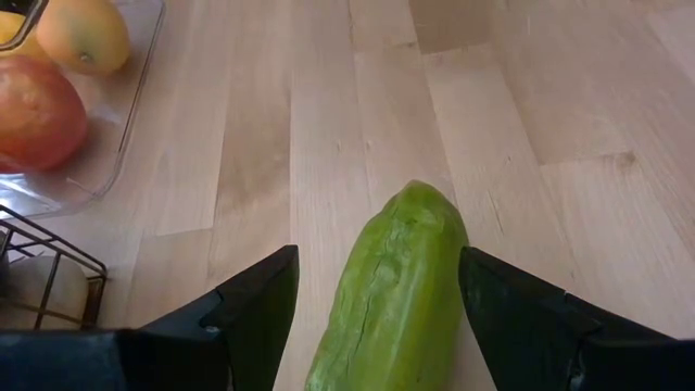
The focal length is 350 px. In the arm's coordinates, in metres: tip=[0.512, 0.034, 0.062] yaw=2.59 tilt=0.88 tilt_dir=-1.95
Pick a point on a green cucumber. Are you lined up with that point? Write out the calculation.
Green cucumber: at (384, 352)
Going straight down, the gripper lands at: (391, 281)
Gap right in the picture ≈ -0.004 m
Gap up in the picture ≈ -0.025 m
Picture right, in the arm's axes = (cos(yaw), sin(yaw)) = (cos(2.59), sin(2.59)) = (-0.852, 0.524)
Picture up, in the arm's axes = (-sin(yaw), cos(yaw)) = (-0.524, -0.852)
Move = gap right × picture right + gap up × picture up = -0.004 × (-0.852, 0.524) + (-0.025) × (-0.524, -0.852) = (0.017, 0.019) m
New position = tip + move = (0.512, 0.034) + (0.017, 0.019) = (0.529, 0.053) m
Distance to move = √(0.017² + 0.019²) = 0.025 m
Lined up (within 0.02 m)? 0.025 ≥ 0.02, so no
